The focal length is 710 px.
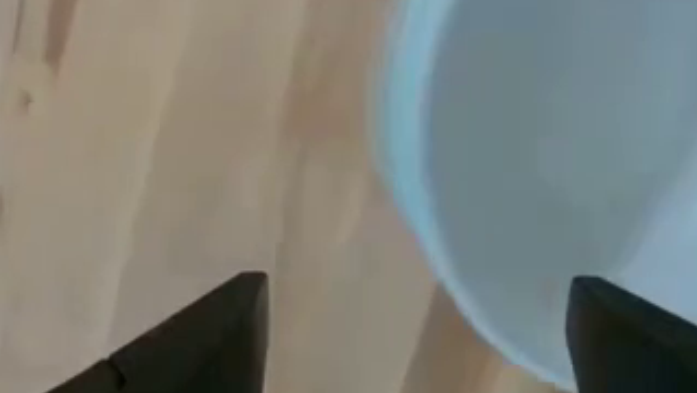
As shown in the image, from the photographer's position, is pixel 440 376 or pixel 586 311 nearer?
pixel 586 311

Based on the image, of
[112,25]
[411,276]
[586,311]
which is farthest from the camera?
[411,276]

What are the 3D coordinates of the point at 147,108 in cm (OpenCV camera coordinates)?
(-8.4, -3.7, 29.9)

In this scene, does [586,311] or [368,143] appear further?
[368,143]

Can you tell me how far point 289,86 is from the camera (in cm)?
30.4

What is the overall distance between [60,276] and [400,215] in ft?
0.49

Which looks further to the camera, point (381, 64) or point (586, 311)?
point (381, 64)

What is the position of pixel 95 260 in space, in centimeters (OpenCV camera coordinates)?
(-10.9, 2.8, 30.8)

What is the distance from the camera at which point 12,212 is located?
0.30m

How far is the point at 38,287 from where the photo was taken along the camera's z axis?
30.7cm

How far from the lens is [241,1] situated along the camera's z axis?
0.969 ft

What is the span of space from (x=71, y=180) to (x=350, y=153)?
0.390ft

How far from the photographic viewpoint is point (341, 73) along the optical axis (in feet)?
1.00

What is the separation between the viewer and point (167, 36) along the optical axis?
0.29 m

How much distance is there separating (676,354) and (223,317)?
0.05 meters

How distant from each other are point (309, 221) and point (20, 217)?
0.12 metres

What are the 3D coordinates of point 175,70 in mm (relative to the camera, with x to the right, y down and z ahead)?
(-72, -53, 298)

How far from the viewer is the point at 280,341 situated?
32.2 cm

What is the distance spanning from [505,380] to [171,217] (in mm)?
174

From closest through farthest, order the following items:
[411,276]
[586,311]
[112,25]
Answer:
[586,311]
[112,25]
[411,276]

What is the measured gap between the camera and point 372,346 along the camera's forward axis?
32.7 cm

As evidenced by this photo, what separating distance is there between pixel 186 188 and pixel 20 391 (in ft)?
0.38

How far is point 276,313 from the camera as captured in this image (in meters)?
0.32
